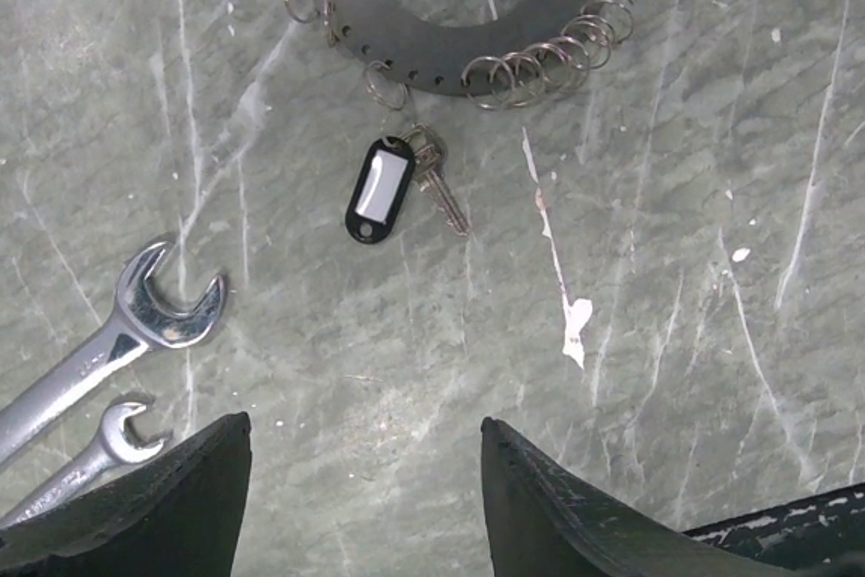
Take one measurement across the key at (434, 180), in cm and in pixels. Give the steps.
Actual span ≈ 4.6 cm
Endpoints: (417, 124), (449, 225)
Apparent span = √((449 − 417)² + (225 − 124)²) = 106 px
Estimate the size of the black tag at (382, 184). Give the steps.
Actual span ≈ 4.8 cm
Endpoints: (360, 240), (400, 139)
Apparent span = √((400 − 360)² + (240 − 139)²) = 109 px
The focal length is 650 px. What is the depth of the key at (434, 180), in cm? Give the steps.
Distance = focal length × actual span / apparent span = 650 × 4.6 / 106 = 28.2 cm
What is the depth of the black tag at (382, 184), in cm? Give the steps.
Distance = focal length × actual span / apparent span = 650 × 4.8 / 109 = 28.6 cm
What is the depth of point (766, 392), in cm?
31.9
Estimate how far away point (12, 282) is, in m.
0.305
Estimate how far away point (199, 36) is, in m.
0.280
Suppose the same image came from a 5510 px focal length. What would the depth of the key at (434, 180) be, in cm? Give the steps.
Distance = focal length × actual span / apparent span = 5510 × 4.6 / 106 = 239.1 cm
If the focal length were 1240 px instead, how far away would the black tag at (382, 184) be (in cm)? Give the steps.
Distance = focal length × actual span / apparent span = 1240 × 4.8 / 109 = 54.6 cm
